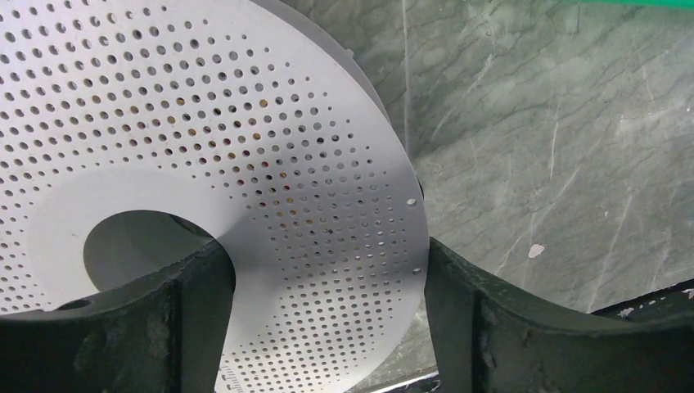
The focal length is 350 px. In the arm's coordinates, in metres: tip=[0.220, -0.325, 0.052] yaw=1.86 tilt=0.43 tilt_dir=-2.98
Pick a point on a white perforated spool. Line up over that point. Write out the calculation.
White perforated spool: at (184, 112)
Where the gripper would land: (331, 240)
Gap right in the image: about -0.042 m
Gap up in the image: about 0.059 m
Image right, in the arm's axes = (cos(yaw), sin(yaw)) = (cos(1.86), sin(1.86)) = (-0.285, 0.958)
Image up, in the arm's axes = (-sin(yaw), cos(yaw)) = (-0.958, -0.285)
Move = gap right * image right + gap up * image up = -0.042 * (-0.285, 0.958) + 0.059 * (-0.958, -0.285) = (-0.045, -0.057) m
New position = tip + move = (0.220, -0.325) + (-0.045, -0.057) = (0.175, -0.382) m
Distance to move = sqrt((-0.045)^2 + (-0.057)^2) = 0.073 m
Lined up already (within 0.02 m)? 0.073 >= 0.02, so no
